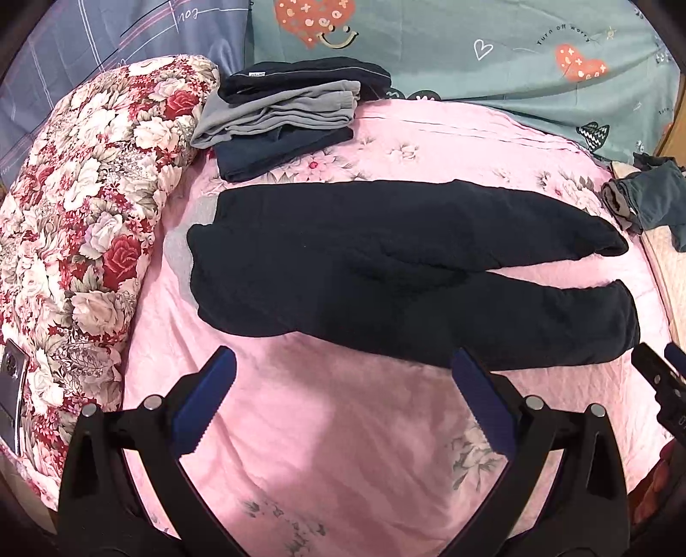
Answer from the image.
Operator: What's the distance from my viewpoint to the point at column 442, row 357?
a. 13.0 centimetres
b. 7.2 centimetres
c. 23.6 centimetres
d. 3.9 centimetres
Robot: c
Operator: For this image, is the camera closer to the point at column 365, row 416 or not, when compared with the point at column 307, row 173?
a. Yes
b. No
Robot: a
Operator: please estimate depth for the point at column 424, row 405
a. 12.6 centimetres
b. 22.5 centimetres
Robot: b
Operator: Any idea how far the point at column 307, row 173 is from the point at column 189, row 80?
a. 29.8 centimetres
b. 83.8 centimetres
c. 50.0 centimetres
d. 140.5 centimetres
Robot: a
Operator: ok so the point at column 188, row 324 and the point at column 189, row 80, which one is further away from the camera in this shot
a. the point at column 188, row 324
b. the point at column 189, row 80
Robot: b
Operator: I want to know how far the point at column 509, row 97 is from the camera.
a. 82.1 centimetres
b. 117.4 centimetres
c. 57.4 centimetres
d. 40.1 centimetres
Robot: d
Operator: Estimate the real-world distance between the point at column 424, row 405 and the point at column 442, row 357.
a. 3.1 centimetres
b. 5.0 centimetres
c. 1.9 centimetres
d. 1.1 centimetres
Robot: b
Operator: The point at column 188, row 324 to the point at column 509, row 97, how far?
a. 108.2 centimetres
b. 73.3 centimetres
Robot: b
